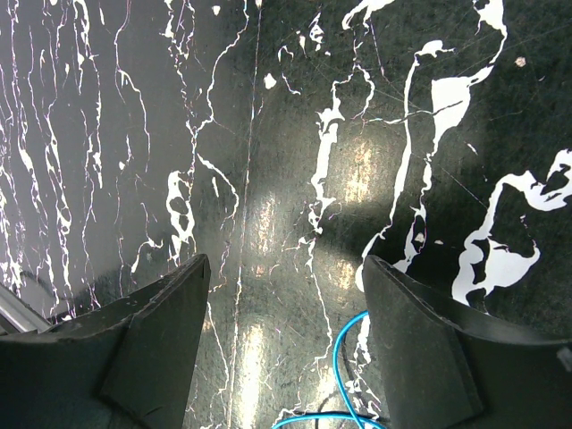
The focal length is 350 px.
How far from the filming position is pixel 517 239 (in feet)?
0.393

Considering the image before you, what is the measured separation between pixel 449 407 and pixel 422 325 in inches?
0.72

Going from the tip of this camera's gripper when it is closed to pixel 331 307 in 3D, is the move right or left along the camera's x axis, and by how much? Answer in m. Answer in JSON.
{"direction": "right", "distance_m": 0.022}

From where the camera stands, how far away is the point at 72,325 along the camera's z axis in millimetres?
77

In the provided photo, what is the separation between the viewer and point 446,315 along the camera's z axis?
8.4 cm

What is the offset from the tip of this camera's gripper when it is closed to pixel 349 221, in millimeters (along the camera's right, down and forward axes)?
(28, -18, 5)

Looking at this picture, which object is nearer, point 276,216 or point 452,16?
point 452,16

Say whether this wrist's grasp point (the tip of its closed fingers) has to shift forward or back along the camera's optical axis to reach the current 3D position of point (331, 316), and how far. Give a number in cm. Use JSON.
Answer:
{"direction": "forward", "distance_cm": 2.0}

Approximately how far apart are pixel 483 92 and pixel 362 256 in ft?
0.254

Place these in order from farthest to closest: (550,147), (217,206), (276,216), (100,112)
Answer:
(100,112) → (217,206) → (276,216) → (550,147)

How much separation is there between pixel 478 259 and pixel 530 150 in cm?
4.1

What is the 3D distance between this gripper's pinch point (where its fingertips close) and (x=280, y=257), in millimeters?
30

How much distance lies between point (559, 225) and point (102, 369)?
13.4 centimetres

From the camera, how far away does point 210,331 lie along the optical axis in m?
0.223

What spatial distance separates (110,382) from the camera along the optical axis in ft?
0.217

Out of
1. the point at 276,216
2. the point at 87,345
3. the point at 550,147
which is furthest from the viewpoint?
the point at 276,216

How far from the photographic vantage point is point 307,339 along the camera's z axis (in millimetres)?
180

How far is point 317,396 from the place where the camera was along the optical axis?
18.3cm

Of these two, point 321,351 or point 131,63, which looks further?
point 131,63

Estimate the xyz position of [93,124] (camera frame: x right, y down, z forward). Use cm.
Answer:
(-14.3, -6.8, 25.3)

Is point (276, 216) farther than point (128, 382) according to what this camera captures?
Yes

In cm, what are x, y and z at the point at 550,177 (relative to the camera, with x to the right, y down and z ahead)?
(8.4, -1.3, 11.1)

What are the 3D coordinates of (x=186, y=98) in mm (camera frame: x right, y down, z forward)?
(-58, -67, 195)

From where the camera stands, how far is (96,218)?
275mm

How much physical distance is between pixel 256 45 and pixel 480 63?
0.097m

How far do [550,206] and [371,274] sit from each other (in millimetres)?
64

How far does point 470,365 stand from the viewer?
62 millimetres
